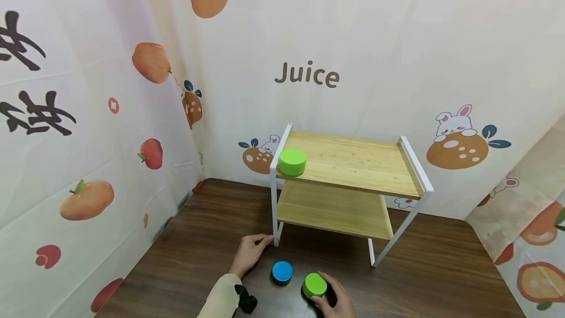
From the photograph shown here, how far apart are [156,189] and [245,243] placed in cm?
32.2

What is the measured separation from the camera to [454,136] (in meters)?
0.54

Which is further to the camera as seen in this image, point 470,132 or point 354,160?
point 470,132

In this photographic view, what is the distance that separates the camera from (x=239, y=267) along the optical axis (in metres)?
0.51

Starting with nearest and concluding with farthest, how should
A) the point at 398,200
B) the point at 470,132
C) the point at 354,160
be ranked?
the point at 354,160
the point at 470,132
the point at 398,200

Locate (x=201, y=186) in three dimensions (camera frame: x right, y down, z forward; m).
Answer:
(-0.328, 0.122, 0.826)

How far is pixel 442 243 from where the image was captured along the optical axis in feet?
2.07

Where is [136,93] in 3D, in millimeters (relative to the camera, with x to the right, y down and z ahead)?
(-341, -171, 477)

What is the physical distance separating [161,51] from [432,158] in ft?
2.51

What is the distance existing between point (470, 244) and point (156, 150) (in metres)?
1.00

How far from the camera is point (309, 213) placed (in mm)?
539

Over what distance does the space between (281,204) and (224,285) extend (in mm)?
242

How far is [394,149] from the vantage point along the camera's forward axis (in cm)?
49.9

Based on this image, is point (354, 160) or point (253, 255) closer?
point (354, 160)

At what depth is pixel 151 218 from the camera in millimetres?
607

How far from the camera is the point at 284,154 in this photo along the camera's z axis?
41.3 cm

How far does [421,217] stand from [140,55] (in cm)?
99.1

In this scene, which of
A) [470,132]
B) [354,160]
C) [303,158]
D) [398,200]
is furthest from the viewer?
[398,200]

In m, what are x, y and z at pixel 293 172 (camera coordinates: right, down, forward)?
(0.021, 0.029, 0.400)

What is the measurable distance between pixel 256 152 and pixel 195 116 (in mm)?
248

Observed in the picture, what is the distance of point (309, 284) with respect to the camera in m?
0.49

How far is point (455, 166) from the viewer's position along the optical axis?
1.892ft
